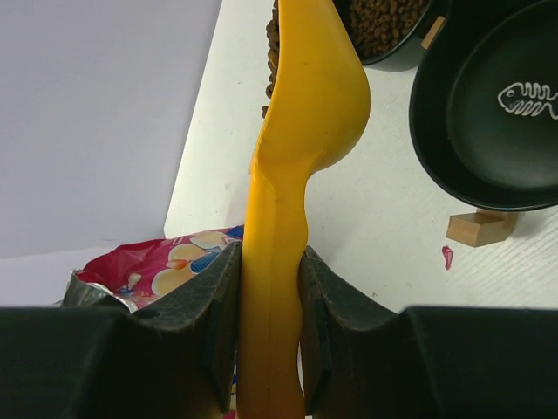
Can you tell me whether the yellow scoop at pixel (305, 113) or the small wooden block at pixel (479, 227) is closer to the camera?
the yellow scoop
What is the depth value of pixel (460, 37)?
0.209 m
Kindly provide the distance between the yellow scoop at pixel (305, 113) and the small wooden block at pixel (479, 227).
0.143 m
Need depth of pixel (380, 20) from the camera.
0.267 m
